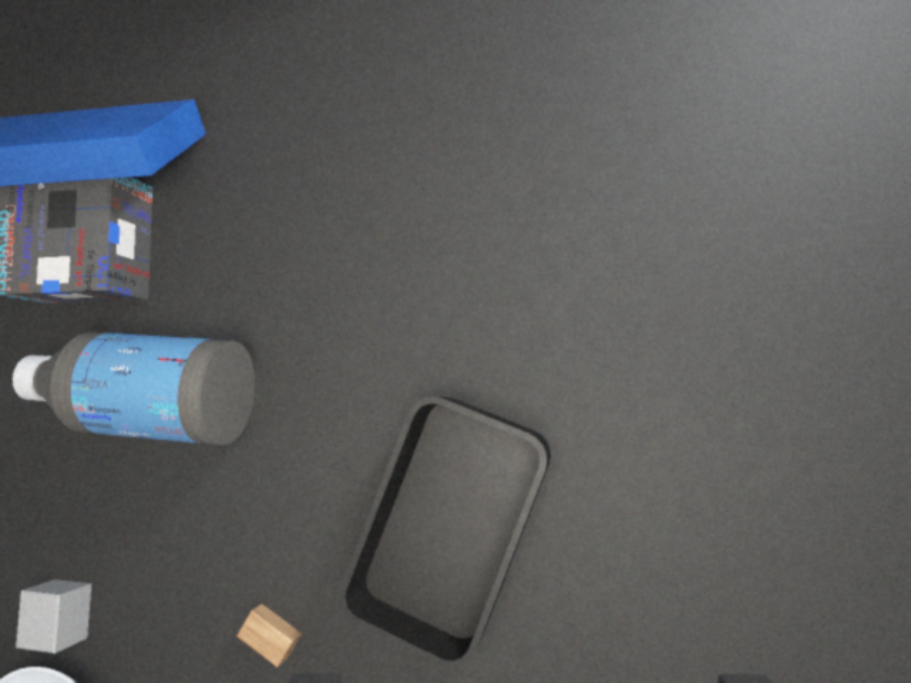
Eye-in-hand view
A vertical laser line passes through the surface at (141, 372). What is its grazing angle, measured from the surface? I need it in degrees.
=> 74
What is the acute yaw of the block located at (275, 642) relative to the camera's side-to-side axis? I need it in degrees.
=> 31
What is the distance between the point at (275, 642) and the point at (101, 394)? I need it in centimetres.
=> 18.8
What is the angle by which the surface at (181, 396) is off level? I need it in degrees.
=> 6
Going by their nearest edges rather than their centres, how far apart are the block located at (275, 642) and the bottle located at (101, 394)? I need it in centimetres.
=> 10.8
